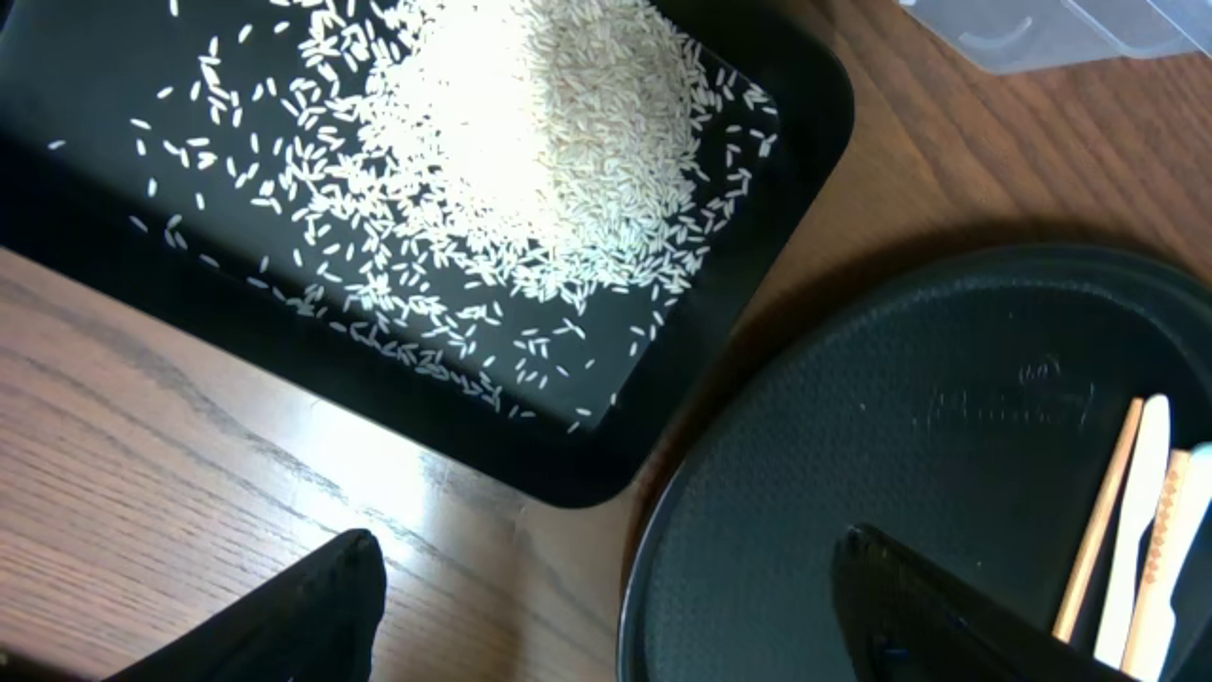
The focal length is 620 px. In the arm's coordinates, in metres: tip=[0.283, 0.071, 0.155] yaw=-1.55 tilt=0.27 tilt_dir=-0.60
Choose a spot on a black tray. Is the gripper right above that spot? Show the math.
Black tray: pixel (89, 55)
Going straight down, the gripper lands at: (543, 332)
Gap right in the picture ≈ -0.152 m
Gap up in the picture ≈ 0.099 m
Picture right, in the arm's axes = (cos(yaw), sin(yaw)) = (cos(-1.55), sin(-1.55)) = (0.021, -1.000)
Picture up, in the arm's axes = (-sin(yaw), cos(yaw)) = (1.000, 0.021)
Move = gap right * picture right + gap up * picture up = -0.152 * (0.021, -1.000) + 0.099 * (1.000, 0.021) = (0.096, 0.154) m
New position = tip + move = (0.283, 0.071) + (0.096, 0.154) = (0.379, 0.225) m
Length of the move = sqrt(0.096^2 + 0.154^2) = 0.181 m
Lined up (within 0.02 m)? 0.181 >= 0.02, so no
